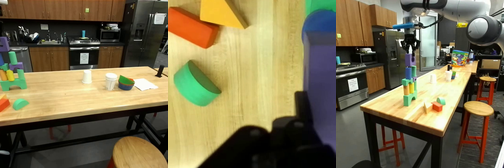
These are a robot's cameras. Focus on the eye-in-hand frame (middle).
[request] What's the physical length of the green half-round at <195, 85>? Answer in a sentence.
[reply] I'd say 7.7 centimetres.
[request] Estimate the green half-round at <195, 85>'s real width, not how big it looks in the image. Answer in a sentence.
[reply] I'd say 5.1 centimetres.
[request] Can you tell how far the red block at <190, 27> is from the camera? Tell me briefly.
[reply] 45.3 centimetres or so.
